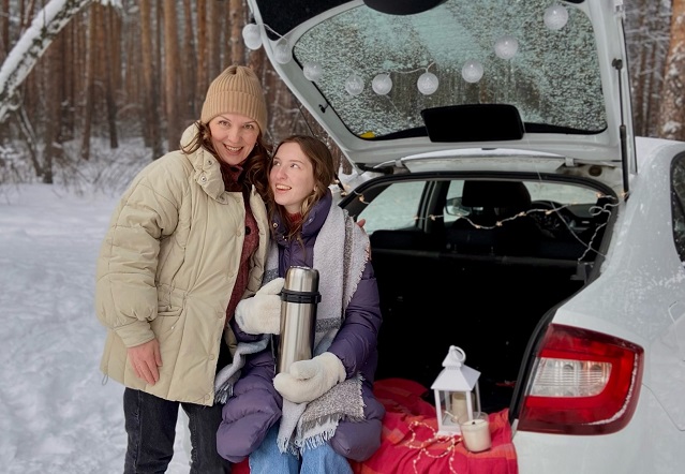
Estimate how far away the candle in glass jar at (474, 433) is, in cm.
186.4
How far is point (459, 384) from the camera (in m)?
2.03
